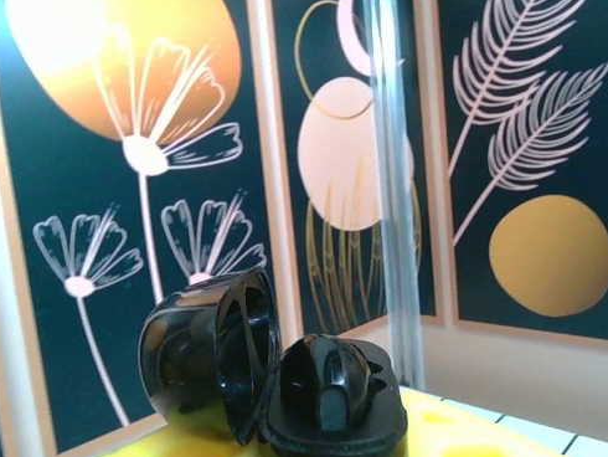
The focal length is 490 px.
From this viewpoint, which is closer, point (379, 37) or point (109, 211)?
point (109, 211)

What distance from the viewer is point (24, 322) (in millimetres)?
484

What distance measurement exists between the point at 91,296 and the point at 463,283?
1.861ft

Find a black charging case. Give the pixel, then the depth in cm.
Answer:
(330,415), 6.2 cm

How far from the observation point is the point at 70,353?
0.511 m

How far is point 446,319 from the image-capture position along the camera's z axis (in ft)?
2.759

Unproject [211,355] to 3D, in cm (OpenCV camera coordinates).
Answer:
(-1.2, 1.6, 6.4)

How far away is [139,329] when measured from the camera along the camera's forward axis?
56.2cm

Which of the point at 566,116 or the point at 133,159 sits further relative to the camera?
the point at 566,116

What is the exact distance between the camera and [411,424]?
0.238 feet

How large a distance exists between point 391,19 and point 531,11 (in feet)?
0.766

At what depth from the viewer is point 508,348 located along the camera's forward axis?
30.05 inches

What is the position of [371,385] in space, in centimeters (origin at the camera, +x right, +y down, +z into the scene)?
(1.0, 2.3, 7.1)

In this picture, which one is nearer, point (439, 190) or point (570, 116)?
point (570, 116)

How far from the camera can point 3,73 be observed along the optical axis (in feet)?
1.553

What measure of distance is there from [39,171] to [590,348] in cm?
72.8

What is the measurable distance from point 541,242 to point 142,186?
556mm

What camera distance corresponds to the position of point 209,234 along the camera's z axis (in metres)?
0.626
